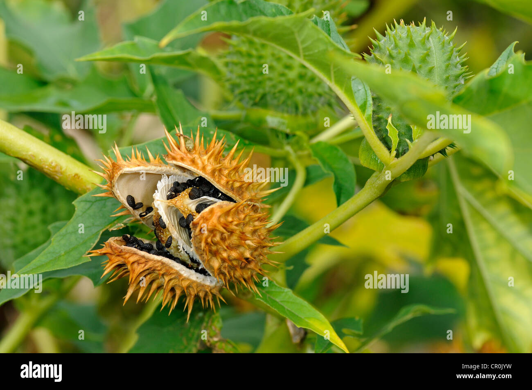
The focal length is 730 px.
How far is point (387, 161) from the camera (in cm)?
23.5
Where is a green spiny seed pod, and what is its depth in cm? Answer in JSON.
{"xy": [417, 60], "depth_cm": 24.2}
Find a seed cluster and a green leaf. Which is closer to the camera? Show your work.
Seed cluster: pixel (161, 252), depth ≈ 24.1 cm
Green leaf: pixel (434, 102), depth ≈ 18.9 cm
Comparison: 18.9 < 24.1
Answer: green leaf
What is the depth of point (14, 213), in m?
0.328
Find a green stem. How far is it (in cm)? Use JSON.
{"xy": [353, 203], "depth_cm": 24.9}
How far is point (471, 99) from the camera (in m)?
0.212
